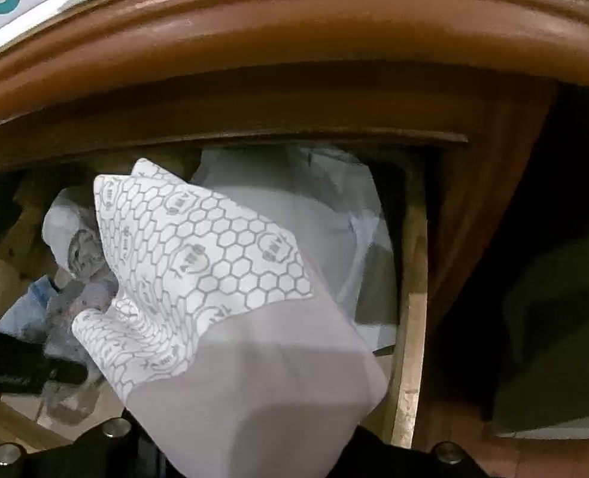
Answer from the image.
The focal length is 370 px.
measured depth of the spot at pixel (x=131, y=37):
8.6 centimeters
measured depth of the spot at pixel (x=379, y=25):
7.5 centimeters
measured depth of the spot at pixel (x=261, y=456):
6.7 centimeters
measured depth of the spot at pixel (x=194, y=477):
6.7 centimeters
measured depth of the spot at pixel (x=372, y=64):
11.7 centimeters
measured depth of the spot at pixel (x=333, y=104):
13.6 centimeters
